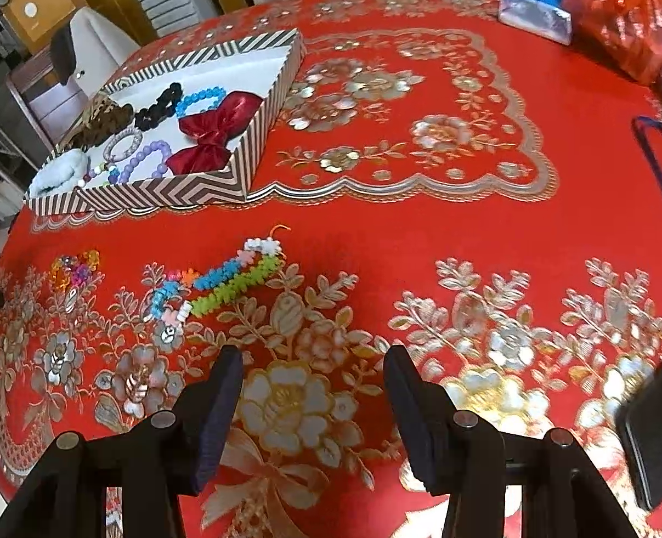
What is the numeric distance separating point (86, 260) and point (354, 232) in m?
0.24

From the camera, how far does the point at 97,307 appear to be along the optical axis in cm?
22.2

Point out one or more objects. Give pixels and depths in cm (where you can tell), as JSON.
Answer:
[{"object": "orange bag", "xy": [634, 22]}, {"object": "striped open box", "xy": [173, 194], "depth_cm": 23.2}, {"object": "tissue pack", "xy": [535, 11]}, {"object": "red bow", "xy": [217, 131], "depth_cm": 25.6}]

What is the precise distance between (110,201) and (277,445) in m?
0.25

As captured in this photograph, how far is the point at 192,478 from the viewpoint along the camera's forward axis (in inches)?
2.43

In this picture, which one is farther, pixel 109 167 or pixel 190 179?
pixel 109 167

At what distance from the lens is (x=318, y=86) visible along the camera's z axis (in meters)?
0.29

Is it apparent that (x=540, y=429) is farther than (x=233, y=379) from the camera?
Yes

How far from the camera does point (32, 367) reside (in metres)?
0.21

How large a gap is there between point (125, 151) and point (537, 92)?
16.82 inches

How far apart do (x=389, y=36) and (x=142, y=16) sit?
41.40 inches

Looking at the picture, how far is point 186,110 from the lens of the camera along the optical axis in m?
0.32

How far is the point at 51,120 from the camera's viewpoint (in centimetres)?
73.8

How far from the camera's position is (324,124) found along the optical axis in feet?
0.87

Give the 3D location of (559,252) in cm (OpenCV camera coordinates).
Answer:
(14.3, -1.0, 17.6)

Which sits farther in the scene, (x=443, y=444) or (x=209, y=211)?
(x=209, y=211)

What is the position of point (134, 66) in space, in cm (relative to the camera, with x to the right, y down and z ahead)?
(-37.0, -39.2, 48.3)

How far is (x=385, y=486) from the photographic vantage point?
5.49 inches
